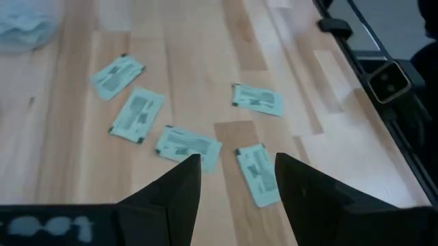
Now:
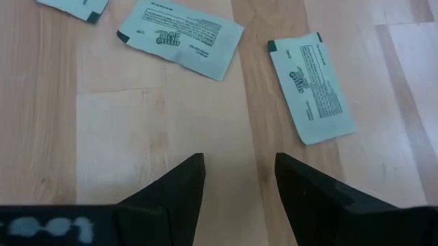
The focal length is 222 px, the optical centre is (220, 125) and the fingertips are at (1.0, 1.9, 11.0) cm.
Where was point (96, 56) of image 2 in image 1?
[142, 161]
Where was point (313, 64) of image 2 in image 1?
[260, 161]
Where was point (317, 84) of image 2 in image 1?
[263, 172]
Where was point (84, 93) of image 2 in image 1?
[136, 182]
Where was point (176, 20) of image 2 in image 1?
[185, 140]
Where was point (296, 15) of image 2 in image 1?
[250, 133]
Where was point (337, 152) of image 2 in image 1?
[277, 211]
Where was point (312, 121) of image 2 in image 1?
[262, 193]
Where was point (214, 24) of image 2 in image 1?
[206, 142]
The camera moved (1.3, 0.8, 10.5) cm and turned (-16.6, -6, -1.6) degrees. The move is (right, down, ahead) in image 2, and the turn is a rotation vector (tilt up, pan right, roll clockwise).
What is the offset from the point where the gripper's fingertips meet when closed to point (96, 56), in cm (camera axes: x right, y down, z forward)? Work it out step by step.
Match in image 1: (142, 161)
Lens distortion: small
Corrected for the turn = (142, 161) rotated by (16.6, 6, 1.6) degrees = (168, 94)
Shift in x = 168 - 96 = 72 px
Pixels from centre = 168 - 220 = -52 px
Depth = (focal length · move right - pixels from centre · move ahead) / shift = (222 · 1.3 - (-52) · 10.5) / 72 = (288.6 - (-546)) / 72 = 834.6 / 72 = 11.6 cm
Right of the camera = (x - centre x) · depth / focal length = (96 - 220) · 11.6 / 222 = -6.5 cm
Down from the camera = (y - centre y) · depth / focal length = (56 - 125) · 11.6 / 222 = -3.6 cm
Offset = (right, down, depth) - fingertips = (-6.5, -3.6, 11.6) - (1.0, 1.9, 11.0) = (-7.5, -5.5, 0.6) cm
Between the fingers? no
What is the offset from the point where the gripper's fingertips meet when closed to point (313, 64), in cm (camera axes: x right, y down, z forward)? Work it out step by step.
Match in image 1: (260, 161)
Lens distortion: small
Corrected for the turn = (260, 161) rotated by (16.6, 6, 1.6) degrees = (284, 98)
Shift in y = 98 - 64 = 34 px
Pixels from centre = 98 - 125 = -27 px
Depth = (focal length · move down - pixels from centre · move ahead) / shift = (222 · 0.8 - (-27) · 10.5) / 34 = (177.6 - (-283.5)) / 34 = 461.1 / 34 = 13.6 cm
Right of the camera = (x - centre x) · depth / focal length = (313 - 220) · 13.6 / 222 = 5.7 cm
Down from the camera = (y - centre y) · depth / focal length = (64 - 125) · 13.6 / 222 = -3.7 cm
Offset = (right, down, depth) - fingertips = (5.7, -3.7, 13.6) - (1.0, 1.9, 11.0) = (4.7, -5.6, 2.6) cm
Between the fingers? no
